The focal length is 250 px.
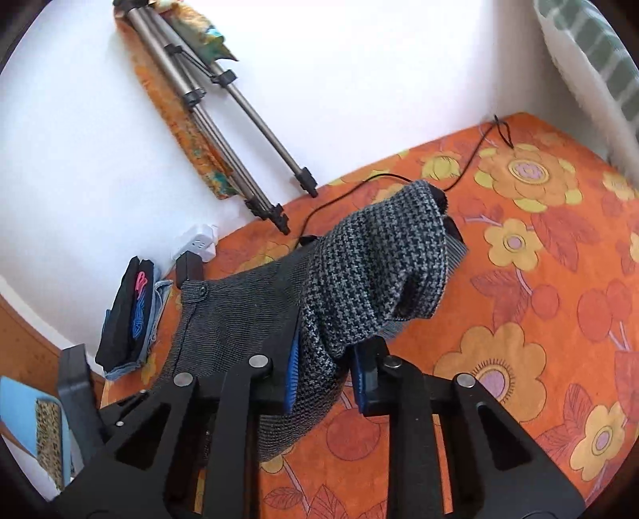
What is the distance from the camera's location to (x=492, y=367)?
13.9 centimetres

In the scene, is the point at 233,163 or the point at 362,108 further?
the point at 362,108

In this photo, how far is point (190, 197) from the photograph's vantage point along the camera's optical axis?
418mm

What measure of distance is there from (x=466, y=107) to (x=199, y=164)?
1.584 ft

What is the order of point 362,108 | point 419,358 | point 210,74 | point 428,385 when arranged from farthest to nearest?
point 362,108 → point 210,74 → point 419,358 → point 428,385

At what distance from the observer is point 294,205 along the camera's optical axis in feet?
1.428

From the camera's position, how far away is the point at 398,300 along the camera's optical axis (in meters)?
0.082

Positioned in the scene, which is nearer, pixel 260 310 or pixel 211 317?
pixel 260 310

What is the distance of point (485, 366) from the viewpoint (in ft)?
0.469

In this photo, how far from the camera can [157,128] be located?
0.316 meters

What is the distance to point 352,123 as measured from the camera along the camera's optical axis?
36.1 cm

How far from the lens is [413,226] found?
78mm

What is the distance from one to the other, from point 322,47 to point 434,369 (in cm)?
41.6

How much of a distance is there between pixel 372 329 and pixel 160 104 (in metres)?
0.423

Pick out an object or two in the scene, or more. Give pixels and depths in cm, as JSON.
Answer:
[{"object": "white wall", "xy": [360, 80], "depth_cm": 30.9}]

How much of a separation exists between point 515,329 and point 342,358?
0.521 feet

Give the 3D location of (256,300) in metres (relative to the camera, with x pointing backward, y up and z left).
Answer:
(-0.279, -0.057, 0.076)

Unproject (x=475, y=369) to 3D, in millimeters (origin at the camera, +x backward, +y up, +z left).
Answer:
(-146, -90, -118)
